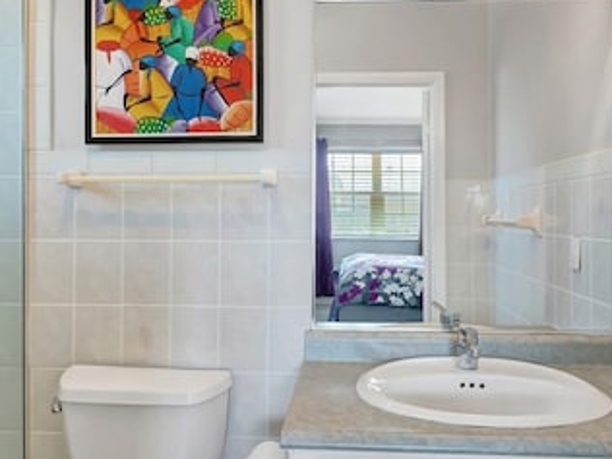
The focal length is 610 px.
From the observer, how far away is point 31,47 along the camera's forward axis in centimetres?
186

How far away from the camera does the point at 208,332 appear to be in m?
1.82

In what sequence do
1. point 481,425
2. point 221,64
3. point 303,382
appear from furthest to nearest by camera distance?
point 221,64 > point 303,382 > point 481,425

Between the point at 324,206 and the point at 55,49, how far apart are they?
939 millimetres

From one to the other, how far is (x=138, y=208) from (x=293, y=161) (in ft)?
1.60

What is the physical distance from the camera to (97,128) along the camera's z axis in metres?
1.83

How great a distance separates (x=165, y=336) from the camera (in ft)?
6.00

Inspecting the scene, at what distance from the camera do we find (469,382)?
152 centimetres

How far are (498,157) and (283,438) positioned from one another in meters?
1.02

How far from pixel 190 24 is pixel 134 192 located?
523 mm

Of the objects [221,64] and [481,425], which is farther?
[221,64]

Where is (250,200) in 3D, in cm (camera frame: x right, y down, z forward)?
(-16, -9, 181)

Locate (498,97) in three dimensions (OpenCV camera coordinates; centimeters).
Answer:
(55, -38, 173)

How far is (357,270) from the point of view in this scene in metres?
1.77

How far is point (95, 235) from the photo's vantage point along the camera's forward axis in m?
1.85

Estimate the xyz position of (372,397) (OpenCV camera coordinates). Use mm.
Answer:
(150, 375, 1339)

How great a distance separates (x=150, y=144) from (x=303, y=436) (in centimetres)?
104

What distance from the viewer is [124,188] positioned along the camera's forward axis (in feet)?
6.03

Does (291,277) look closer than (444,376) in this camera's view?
No

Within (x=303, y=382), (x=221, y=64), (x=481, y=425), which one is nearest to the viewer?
(x=481, y=425)

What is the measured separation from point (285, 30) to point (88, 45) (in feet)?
1.93

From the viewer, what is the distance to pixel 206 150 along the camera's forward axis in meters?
1.83
